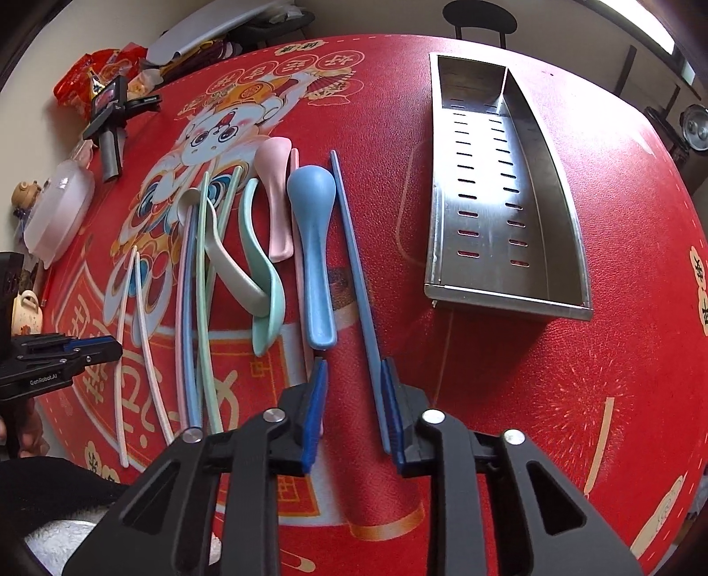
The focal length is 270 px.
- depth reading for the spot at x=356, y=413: 5.8 inches
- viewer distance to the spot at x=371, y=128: 8.7 inches
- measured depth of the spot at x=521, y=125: 7.3 inches
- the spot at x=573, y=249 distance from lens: 4.6 inches
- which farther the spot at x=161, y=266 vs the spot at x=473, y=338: the spot at x=161, y=266
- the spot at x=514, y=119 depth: 7.8 inches
